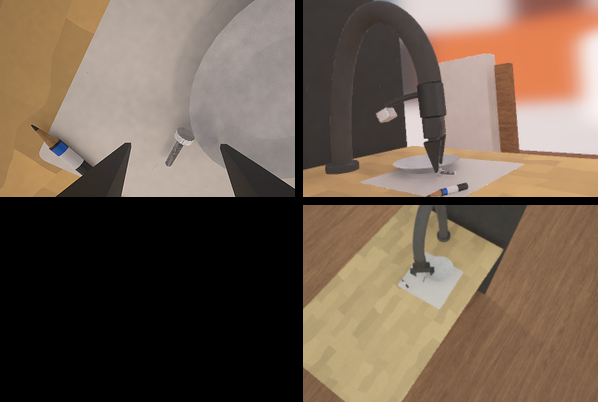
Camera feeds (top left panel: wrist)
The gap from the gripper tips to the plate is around 10 centimeters.
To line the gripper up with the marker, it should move 12 centimeters left and 2 centimeters down.
